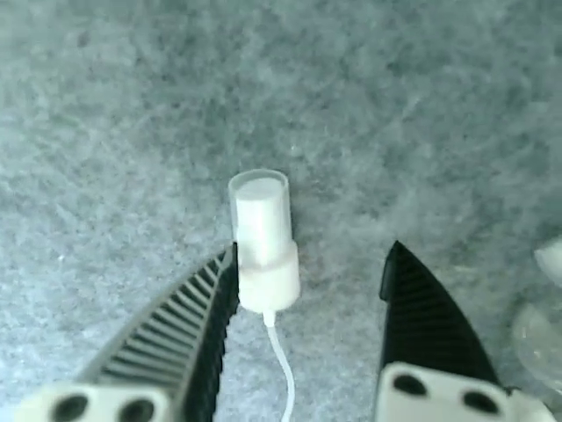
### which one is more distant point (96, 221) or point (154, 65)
Point (96, 221).

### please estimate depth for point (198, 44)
About 10.5 cm.

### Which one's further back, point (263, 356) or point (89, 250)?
Point (263, 356).

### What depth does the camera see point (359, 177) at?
About 13.1 cm.

